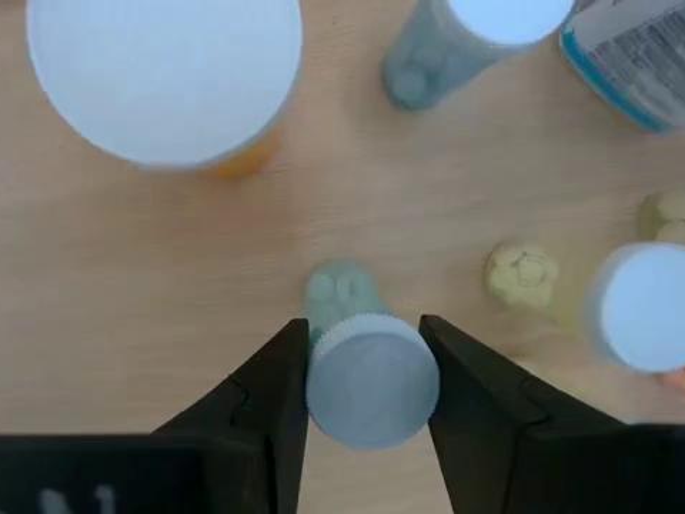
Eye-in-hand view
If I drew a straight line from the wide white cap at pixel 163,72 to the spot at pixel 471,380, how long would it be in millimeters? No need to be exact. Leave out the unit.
71
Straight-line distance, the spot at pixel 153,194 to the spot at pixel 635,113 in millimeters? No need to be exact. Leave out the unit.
152
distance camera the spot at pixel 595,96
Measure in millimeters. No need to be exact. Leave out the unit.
154
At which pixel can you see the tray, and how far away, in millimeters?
Not in the image.
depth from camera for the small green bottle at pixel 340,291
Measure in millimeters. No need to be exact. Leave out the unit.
143
